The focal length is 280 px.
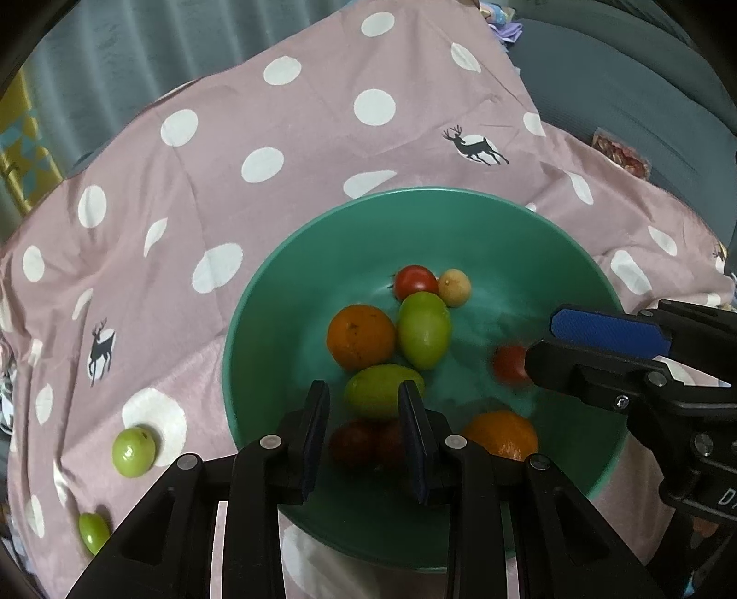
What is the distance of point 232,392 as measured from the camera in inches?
4.44

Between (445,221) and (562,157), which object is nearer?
(445,221)

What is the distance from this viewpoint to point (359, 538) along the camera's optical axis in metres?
0.08

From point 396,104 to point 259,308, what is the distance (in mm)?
414

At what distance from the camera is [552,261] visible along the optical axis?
0.15 metres

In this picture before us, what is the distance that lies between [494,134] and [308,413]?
18.84 inches

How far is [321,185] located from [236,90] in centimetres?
27.4

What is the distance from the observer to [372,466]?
0.14 meters

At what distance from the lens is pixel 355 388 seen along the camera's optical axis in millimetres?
154

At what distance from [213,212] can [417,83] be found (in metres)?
0.38

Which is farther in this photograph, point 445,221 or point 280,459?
point 445,221

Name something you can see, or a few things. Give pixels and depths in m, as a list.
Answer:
- smeared dark red fruit [360, 443]: 0.141 m
- oval glossy green fruit [423, 330]: 0.167 m
- teal bowl [286, 322]: 0.171 m
- soft pink cloth [299, 138]: 0.375 m
- small round tomato [415, 281]: 0.199 m

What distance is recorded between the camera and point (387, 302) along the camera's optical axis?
0.691 ft

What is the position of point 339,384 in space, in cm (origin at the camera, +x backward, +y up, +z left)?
(-18.1, -4.6, 1.7)

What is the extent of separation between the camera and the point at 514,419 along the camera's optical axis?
0.405 ft

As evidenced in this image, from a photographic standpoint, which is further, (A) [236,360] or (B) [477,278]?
(B) [477,278]

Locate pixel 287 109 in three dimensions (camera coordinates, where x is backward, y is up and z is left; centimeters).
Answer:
(-36.1, 33.3, 12.8)

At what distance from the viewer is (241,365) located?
5.04 inches
